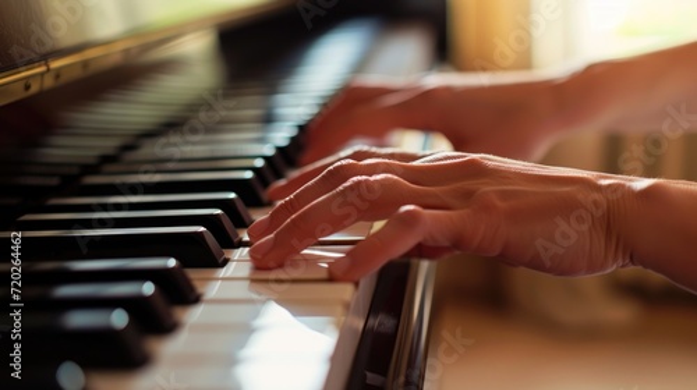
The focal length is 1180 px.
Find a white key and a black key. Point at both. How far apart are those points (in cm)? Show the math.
White key: at (273, 290), depth ≈ 40.4 cm
Black key: at (137, 220), depth ≈ 45.3 cm
Gap across the image ≈ 6.0 cm
Depth gap = 45.3 - 40.4 = 4.9 cm
Distance = √(gap across the image² + depth gap²) = √(6.0² + 4.9²) = 7.7 cm
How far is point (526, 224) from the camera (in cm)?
42.5
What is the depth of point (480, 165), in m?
0.442
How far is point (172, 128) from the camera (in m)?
0.594
